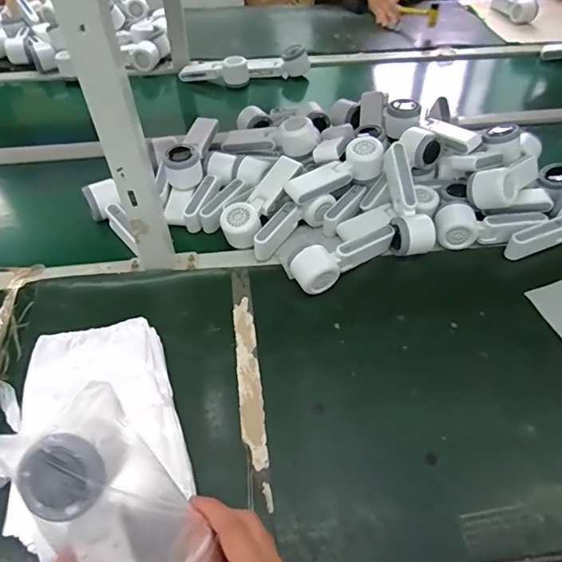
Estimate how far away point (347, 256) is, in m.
0.612
